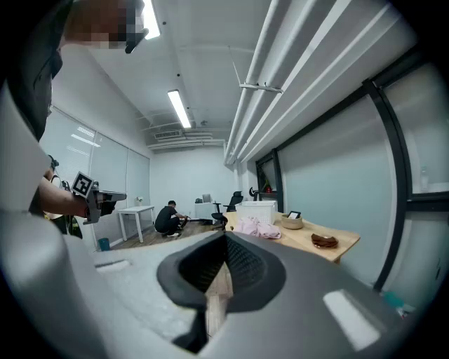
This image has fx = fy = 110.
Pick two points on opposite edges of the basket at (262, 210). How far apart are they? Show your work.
Physical span ≈ 34.8 cm
Opposite edges: (236, 212), (274, 212)
Span in pixels = 274 - 236 = 38 px
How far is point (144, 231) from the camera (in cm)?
256.7
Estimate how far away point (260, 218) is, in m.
0.869
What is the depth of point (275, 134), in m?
1.357
